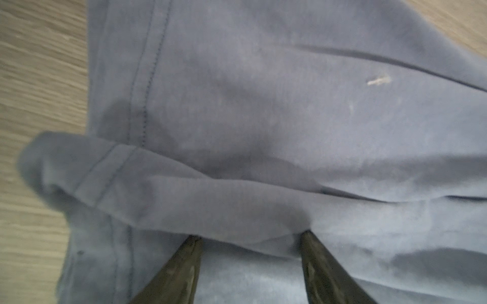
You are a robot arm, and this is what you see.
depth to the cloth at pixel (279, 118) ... 9.5 centimeters
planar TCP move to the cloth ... 1.9 centimeters right and 5.8 centimeters up
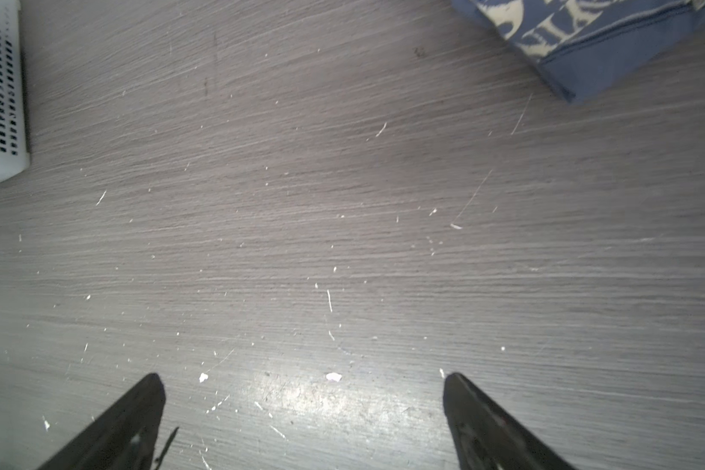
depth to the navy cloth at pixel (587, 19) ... 15.5 centimeters
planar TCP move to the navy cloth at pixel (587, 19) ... 15.2 centimeters right and 10.8 centimeters up
